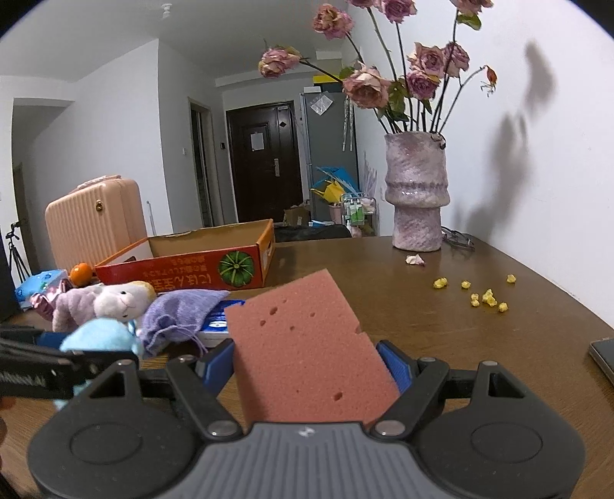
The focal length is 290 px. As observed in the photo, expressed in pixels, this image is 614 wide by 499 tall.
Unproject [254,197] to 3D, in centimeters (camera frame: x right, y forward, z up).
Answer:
(-91.3, 470.8, 136.4)

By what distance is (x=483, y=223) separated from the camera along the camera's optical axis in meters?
0.59

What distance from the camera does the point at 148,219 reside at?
266.7cm

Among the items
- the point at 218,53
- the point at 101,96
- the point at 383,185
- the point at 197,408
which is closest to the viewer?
the point at 197,408

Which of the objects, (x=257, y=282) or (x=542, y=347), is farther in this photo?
(x=257, y=282)

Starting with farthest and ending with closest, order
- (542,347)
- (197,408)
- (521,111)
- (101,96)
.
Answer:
(101,96)
(521,111)
(542,347)
(197,408)

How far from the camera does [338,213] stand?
2557 mm

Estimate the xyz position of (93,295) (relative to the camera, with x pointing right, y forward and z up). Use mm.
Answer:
(-265, 279, -23)

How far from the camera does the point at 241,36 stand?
7.825 ft

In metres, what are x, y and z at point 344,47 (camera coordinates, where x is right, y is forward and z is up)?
(0.411, 2.440, 2.592)

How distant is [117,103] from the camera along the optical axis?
7.081ft

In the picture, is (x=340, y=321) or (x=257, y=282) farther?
(x=257, y=282)

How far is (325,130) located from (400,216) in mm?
2601

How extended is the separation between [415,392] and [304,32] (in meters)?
3.80

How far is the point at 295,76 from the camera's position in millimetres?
3810

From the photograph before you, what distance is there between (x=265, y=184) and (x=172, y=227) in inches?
90.52

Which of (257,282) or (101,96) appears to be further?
(101,96)

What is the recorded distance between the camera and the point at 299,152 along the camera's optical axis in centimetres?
442.4

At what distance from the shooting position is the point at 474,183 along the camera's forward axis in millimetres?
601

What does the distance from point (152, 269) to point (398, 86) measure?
0.53m

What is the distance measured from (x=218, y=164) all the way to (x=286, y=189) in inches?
49.06

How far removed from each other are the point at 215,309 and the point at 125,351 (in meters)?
0.18

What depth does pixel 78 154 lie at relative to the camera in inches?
92.15
